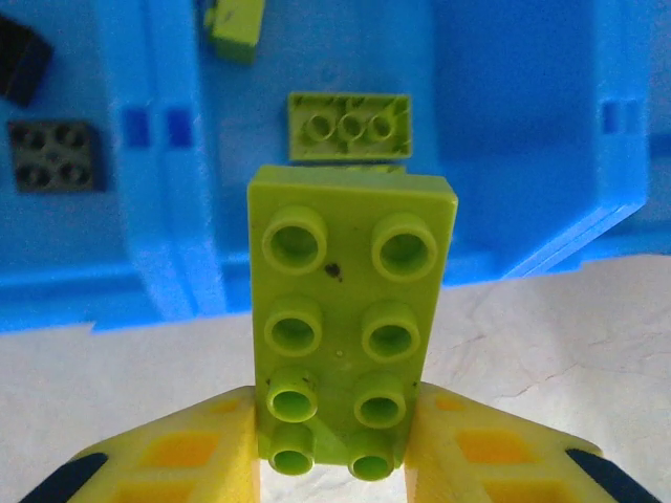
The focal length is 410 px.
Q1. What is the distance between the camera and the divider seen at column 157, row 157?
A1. 4.3 inches from the camera.

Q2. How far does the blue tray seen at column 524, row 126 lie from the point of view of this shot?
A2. Somewhere near 6.8 inches.

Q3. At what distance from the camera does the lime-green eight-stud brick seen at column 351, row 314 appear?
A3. Roughly 2.8 inches.

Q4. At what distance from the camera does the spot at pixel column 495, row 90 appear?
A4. The camera is 7.5 inches from the spot at pixel column 495, row 90.

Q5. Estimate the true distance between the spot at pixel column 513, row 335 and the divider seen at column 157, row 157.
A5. Around 9.8 inches.

